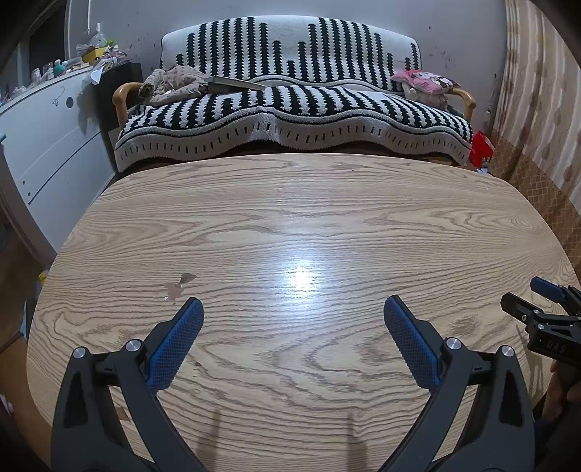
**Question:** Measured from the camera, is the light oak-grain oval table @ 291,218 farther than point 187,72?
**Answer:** no

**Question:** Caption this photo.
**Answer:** Black gripper fingers reach over a bare wood-grain table in front of a patterned sofa.

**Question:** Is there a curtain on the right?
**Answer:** Yes, there is.

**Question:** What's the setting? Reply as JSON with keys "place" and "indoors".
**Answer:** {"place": "living room", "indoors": true}

